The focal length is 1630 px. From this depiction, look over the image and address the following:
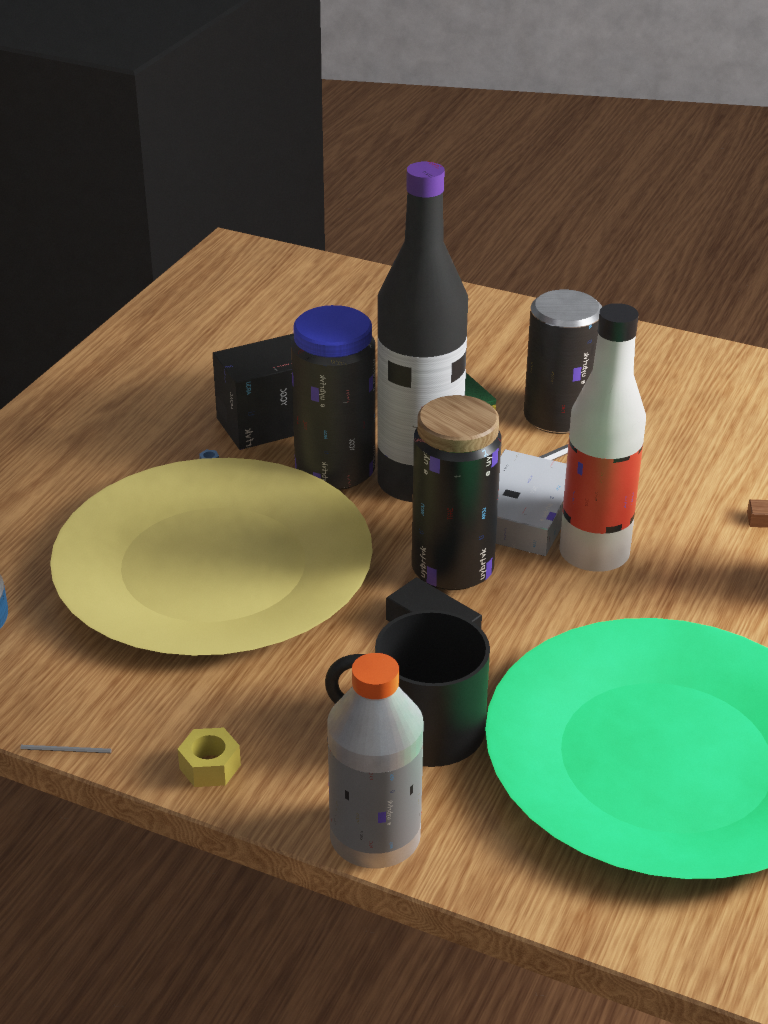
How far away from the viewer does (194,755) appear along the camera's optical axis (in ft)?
3.819

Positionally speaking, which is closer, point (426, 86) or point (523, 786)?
point (523, 786)

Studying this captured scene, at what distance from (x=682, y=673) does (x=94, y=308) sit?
3.984 ft

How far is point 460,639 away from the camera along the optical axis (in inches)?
47.52

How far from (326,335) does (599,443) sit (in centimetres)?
25.4

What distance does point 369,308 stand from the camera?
67.87 inches

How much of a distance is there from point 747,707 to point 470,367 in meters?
0.531

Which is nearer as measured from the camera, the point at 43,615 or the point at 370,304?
the point at 43,615

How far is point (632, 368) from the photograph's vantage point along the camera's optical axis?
1275 mm

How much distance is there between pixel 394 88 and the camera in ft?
14.227

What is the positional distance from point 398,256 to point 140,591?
347 mm

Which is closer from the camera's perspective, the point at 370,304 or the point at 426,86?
the point at 370,304

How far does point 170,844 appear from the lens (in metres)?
2.207

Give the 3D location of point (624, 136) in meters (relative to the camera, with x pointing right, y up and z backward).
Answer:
(0.604, 0.943, -4.092)

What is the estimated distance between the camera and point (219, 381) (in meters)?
1.511

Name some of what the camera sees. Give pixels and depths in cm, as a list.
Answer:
- bottle (375, 767): 104.9 cm
- jar (455, 492): 128.0 cm

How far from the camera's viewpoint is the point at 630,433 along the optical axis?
1289mm

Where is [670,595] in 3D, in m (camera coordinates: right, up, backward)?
(0.236, -0.069, -1.343)
